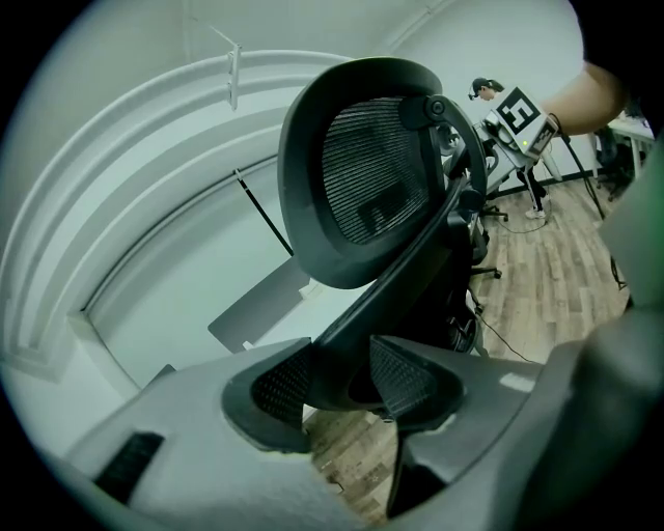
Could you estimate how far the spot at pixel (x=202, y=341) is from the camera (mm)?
about 820 millimeters
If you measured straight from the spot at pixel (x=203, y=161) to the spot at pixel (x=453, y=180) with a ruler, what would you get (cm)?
about 124.6 centimeters
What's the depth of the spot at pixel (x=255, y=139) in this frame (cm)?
about 85.2 centimeters
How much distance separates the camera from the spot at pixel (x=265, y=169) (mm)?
about 1050 millimeters
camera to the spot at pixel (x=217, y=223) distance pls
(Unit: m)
about 0.903 meters
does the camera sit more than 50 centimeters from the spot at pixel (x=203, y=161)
yes
